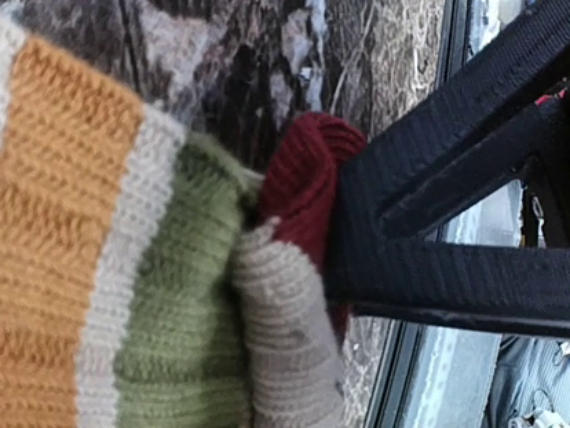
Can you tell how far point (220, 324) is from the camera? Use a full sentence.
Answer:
From the lens, point (220, 324) is about 0.067 m away.
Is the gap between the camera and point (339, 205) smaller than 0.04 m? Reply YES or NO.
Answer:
NO
